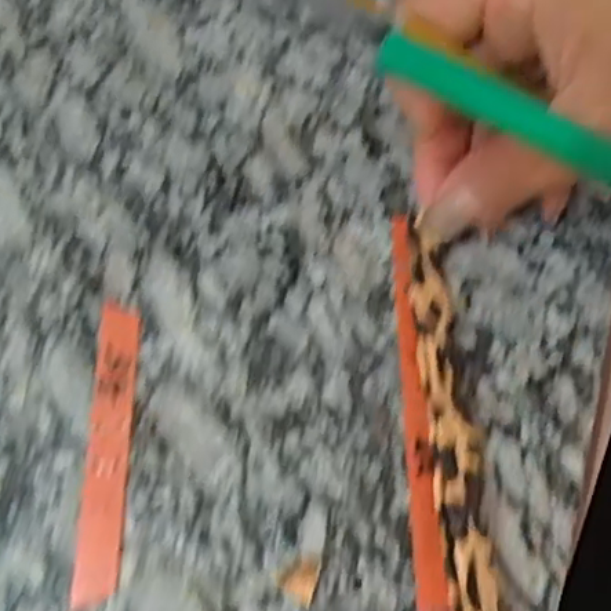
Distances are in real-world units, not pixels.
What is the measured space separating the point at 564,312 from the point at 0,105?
204 millimetres

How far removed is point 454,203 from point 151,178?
101mm

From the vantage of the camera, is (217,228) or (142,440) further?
(217,228)

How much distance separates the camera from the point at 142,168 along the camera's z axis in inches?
10.41

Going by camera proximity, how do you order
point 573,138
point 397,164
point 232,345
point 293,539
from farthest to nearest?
1. point 397,164
2. point 232,345
3. point 293,539
4. point 573,138

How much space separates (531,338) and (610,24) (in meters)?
0.10

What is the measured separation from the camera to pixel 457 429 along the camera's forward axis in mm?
224

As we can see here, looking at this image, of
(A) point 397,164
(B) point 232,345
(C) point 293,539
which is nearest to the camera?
(C) point 293,539

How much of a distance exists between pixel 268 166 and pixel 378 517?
122mm

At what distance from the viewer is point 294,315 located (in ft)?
0.81

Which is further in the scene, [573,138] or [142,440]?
[142,440]

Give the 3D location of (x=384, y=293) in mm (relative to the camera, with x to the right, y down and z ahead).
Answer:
(25, -4, 255)

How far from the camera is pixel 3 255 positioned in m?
0.25

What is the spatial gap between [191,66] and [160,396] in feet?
0.41

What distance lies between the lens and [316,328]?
24.7 cm

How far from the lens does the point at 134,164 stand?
26.5 centimetres

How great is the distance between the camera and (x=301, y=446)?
0.23 meters

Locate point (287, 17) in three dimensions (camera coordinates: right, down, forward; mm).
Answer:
(-7, -111, 299)

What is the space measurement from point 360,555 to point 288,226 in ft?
0.35

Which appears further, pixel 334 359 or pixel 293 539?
pixel 334 359

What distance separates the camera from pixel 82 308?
0.793ft

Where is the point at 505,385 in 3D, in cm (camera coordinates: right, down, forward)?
(6.1, 2.5, 24.4)

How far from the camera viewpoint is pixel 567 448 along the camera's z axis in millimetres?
237
